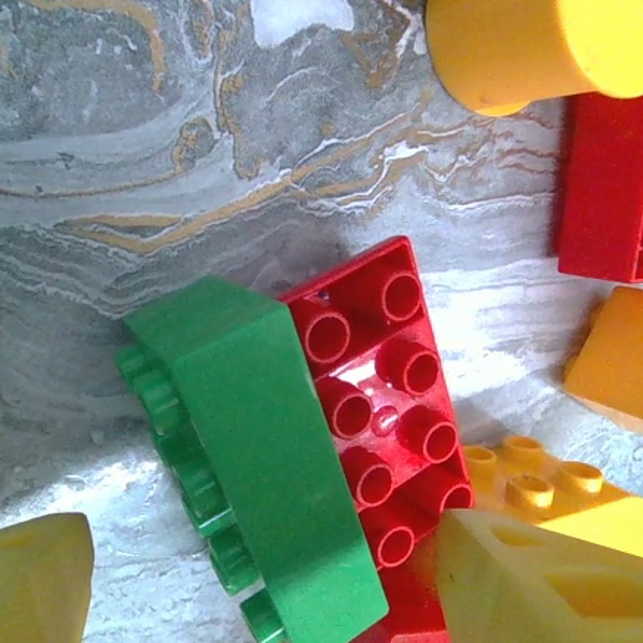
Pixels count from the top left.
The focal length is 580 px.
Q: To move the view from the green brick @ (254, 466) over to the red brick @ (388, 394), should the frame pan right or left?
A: right
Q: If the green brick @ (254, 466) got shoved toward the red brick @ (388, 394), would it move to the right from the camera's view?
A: yes
